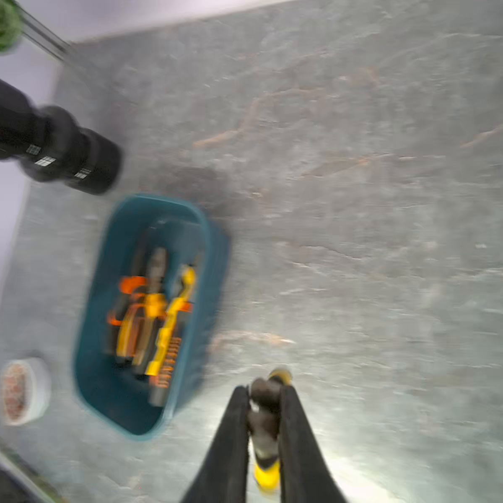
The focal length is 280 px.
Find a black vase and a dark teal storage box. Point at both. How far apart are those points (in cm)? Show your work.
Black vase: at (58, 151), depth ≈ 37.3 cm
Dark teal storage box: at (114, 393), depth ≈ 35.4 cm
Offset across the image ≈ 30.3 cm
Depth offset = 37.3 - 35.4 = 1.9 cm
Total distance = √(offset across the image² + depth offset²) = √(30.3² + 1.9²) = 30.4 cm
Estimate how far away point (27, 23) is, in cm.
53.8
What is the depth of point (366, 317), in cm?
28.6
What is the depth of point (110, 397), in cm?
34.6
